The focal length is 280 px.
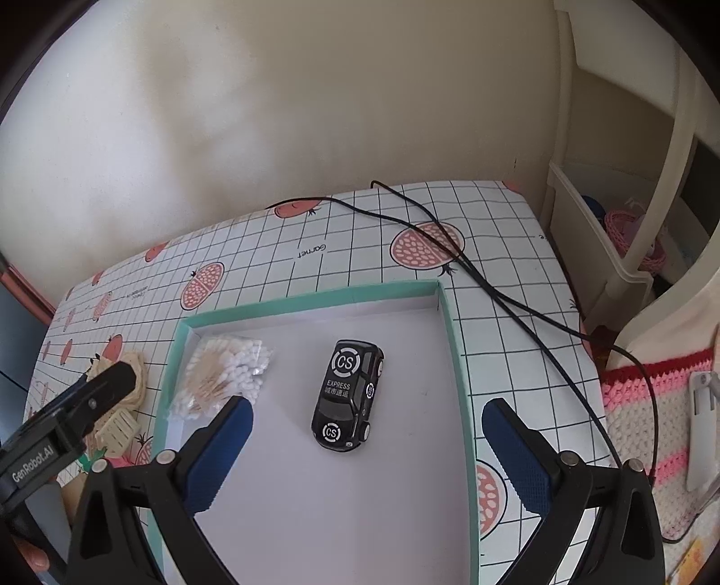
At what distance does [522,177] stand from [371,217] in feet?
0.822

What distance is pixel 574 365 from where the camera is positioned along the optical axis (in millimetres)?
157

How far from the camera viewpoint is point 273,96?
258 millimetres

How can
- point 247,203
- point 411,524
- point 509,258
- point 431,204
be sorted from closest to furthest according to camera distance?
point 411,524 < point 509,258 < point 431,204 < point 247,203

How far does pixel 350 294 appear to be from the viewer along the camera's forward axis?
200mm

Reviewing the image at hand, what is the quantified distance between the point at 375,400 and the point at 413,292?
80mm

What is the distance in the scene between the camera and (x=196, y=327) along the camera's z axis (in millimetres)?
226

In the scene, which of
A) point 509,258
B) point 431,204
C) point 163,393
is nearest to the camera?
point 163,393

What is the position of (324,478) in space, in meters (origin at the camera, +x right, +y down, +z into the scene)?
(-0.027, 0.103, 0.155)

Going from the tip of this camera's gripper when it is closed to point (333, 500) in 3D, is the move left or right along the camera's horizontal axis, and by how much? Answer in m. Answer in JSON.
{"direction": "left", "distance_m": 0.021}

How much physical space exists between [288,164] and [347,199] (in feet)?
0.420

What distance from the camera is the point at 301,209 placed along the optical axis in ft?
1.050

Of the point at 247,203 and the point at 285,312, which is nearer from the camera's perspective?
the point at 285,312

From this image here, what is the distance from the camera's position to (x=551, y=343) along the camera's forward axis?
0.562ft

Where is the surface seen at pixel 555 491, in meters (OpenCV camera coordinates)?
(0.053, 0.048, 0.052)

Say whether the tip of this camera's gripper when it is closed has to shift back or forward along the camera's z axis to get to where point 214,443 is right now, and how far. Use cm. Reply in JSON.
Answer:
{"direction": "back", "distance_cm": 5.6}

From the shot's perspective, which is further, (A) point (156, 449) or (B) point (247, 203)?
(B) point (247, 203)

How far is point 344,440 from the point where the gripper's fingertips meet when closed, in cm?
4.4

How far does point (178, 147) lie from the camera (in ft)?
0.986

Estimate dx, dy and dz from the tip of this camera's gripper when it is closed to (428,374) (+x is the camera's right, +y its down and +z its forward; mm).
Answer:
(41, 1, 51)

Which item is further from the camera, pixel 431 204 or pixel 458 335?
pixel 431 204

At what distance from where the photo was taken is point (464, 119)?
0.897ft

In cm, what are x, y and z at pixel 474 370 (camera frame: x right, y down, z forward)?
(7.5, 3.6, 17.7)

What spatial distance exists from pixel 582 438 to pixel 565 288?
0.125m

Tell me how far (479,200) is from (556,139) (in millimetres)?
176

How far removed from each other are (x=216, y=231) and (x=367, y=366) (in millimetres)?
320

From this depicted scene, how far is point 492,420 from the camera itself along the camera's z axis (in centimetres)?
9.1
